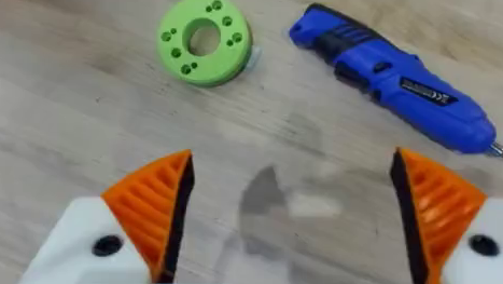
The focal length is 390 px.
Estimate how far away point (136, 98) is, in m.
0.396
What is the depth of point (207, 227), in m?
0.381
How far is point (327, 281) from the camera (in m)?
0.370
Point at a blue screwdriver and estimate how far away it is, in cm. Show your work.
Position in the image: (397, 78)
Edge pixels: (389, 111), (421, 61)
Span in pixels = √((421 - 389)² + (111 - 61)²) = 59 px
Physical span ≈ 5.2 cm
Distance = focal length · physical span / span in pixels = 390 · 5.2 / 59 = 34.4 cm
